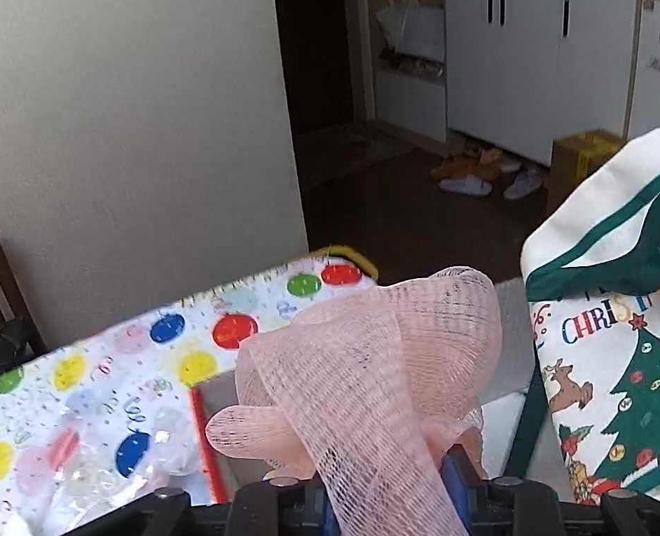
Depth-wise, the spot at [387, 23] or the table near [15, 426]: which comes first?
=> table near [15, 426]
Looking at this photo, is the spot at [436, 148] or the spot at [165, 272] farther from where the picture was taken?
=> spot at [436, 148]
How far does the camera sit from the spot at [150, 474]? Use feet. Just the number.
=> 1.0
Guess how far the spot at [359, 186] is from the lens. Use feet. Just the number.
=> 8.0
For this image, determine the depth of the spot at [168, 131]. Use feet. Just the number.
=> 3.6
